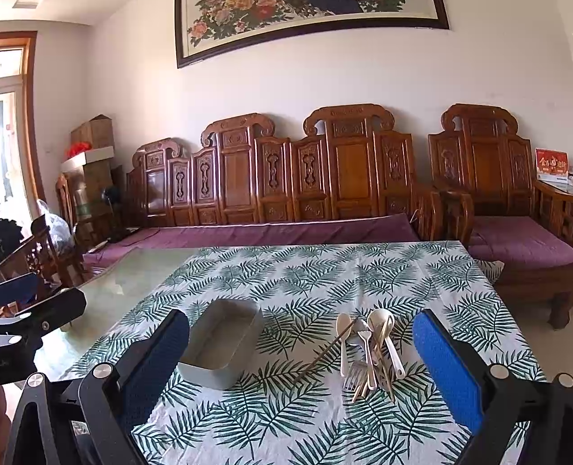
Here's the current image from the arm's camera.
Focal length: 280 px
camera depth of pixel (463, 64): 1153 millimetres
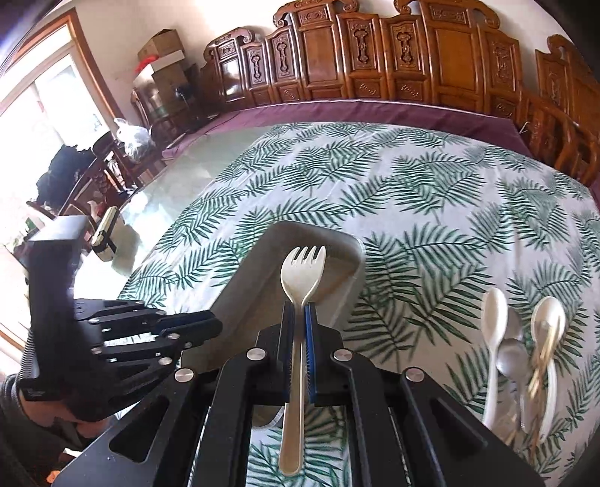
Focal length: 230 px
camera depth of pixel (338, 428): 167 millimetres
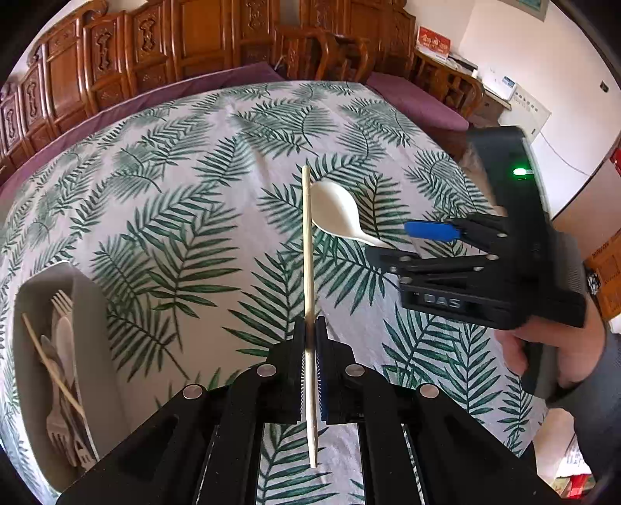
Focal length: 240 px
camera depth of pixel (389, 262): 179 millimetres
